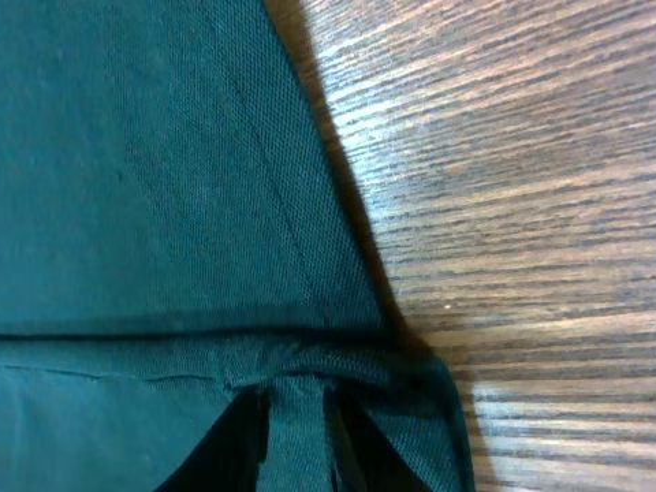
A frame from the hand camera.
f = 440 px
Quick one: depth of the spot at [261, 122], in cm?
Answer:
Roughly 9.8 cm from the viewpoint.
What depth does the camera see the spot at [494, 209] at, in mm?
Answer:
Estimated at 84 mm.
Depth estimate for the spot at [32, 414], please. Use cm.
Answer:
It's 20.1 cm away.
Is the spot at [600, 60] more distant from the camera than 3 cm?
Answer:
Yes
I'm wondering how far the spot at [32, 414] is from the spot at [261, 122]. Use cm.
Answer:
I'd say 19.6 cm.
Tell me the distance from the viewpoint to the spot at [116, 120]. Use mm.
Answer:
Its depth is about 118 mm.
